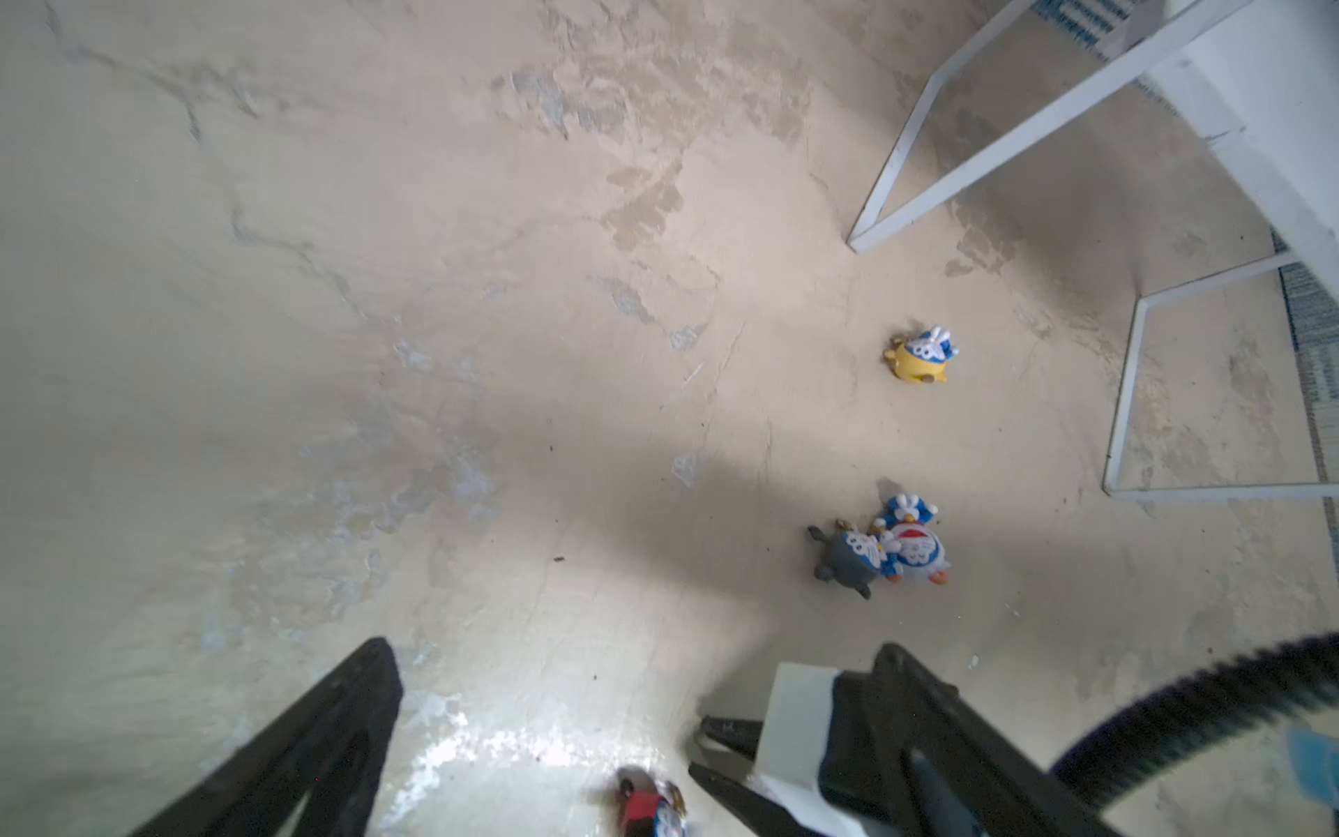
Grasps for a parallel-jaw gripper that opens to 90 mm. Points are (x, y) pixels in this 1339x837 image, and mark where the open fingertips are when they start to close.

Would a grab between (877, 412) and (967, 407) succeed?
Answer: No

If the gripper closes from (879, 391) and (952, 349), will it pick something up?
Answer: Yes

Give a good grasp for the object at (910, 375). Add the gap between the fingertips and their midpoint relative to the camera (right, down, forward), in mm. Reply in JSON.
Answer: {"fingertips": [[868, 367], [957, 364]], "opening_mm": 83, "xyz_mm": [186, -25, 320]}

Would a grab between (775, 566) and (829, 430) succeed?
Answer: No

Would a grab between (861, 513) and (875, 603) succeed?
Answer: Yes

